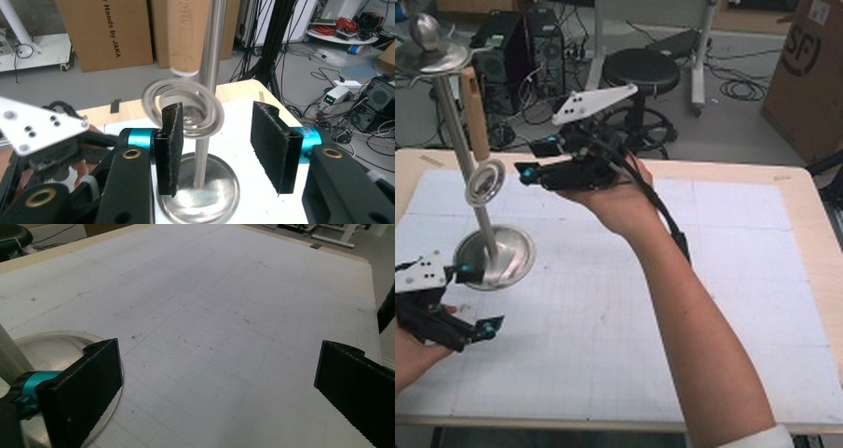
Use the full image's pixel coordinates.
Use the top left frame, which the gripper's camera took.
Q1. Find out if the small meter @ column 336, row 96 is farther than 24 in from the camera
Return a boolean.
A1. True

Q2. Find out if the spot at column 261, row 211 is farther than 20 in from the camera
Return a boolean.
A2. False

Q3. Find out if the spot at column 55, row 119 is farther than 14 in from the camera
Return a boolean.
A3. False

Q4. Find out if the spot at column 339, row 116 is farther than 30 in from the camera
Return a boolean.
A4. True

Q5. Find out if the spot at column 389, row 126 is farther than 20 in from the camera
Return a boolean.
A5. True

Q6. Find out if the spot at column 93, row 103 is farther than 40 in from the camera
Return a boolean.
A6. True

